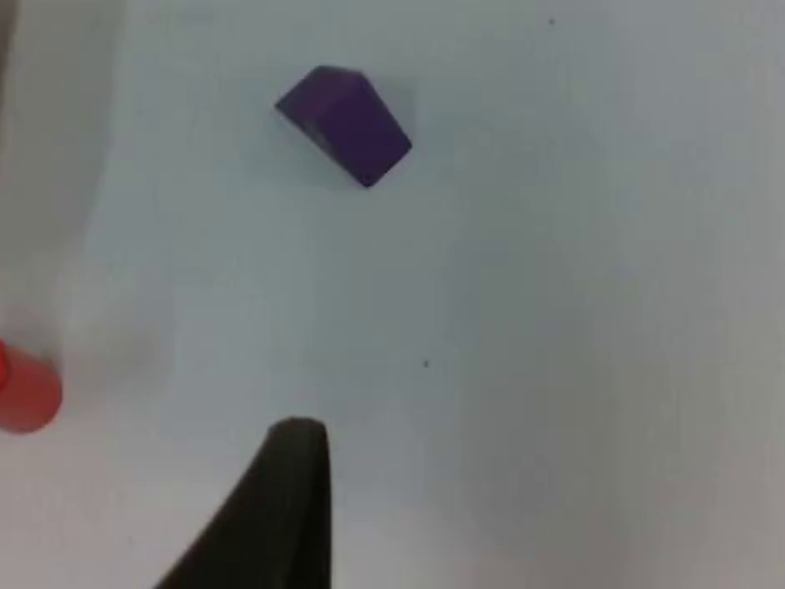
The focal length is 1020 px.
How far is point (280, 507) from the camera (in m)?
0.094
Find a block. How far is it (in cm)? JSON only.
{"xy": [334, 103], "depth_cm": 41.2}
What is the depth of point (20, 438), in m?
0.405
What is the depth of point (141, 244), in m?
0.433
